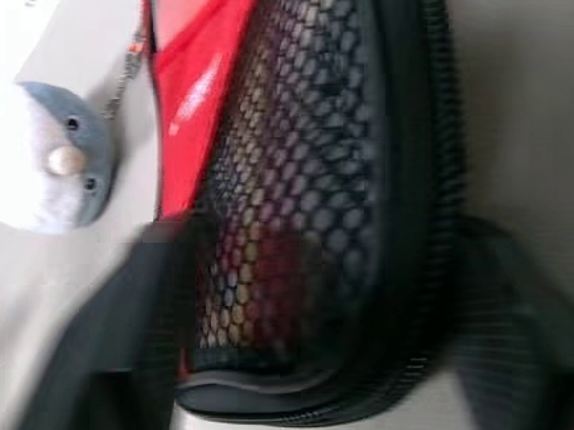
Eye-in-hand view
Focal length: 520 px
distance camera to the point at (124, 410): 6.6 cm
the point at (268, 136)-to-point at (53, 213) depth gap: 14.1 cm
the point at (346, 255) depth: 8.2 cm
